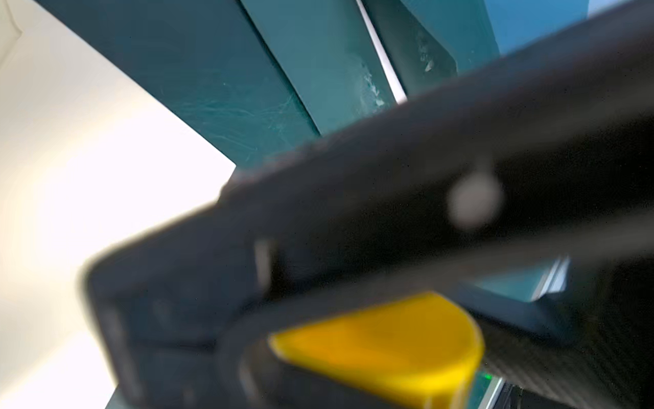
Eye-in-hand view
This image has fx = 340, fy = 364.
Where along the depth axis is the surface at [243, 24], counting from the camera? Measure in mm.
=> 230 mm
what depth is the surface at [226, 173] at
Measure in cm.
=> 20.2 cm
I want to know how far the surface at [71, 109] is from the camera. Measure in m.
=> 0.167 m
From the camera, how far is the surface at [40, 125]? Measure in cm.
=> 15.8 cm
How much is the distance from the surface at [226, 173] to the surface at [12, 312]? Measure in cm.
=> 10.7 cm
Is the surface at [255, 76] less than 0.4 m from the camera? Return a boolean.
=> true
